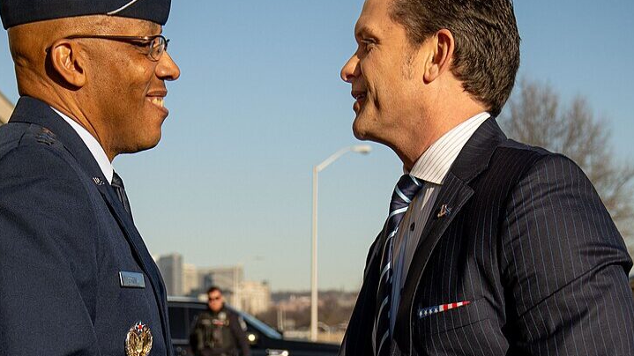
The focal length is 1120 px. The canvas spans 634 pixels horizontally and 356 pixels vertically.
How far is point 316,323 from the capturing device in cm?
3610

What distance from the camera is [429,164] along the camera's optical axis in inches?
106

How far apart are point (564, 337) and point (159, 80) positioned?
3.88 feet

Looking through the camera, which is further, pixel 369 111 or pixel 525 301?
pixel 369 111

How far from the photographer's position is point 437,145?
2.68m

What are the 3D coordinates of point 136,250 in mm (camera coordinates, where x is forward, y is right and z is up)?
(2434, -394, -158)

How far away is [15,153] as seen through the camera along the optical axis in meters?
2.26

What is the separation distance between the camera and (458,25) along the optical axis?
2.60 metres

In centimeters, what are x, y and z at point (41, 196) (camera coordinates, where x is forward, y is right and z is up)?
(217, -54, -3)

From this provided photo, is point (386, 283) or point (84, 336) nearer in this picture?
point (84, 336)

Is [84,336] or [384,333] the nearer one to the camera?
[84,336]

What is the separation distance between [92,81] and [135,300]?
0.55m

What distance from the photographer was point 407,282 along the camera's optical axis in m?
2.46

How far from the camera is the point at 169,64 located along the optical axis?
108 inches

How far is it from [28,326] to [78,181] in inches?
14.9

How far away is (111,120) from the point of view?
8.60 ft

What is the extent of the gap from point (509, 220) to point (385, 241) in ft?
1.89

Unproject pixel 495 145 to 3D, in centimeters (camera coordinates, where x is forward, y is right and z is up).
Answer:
(257, 40, 7)

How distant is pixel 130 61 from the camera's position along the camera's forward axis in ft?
8.58

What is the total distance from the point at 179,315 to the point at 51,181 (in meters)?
13.7

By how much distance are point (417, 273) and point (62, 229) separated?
2.53 feet
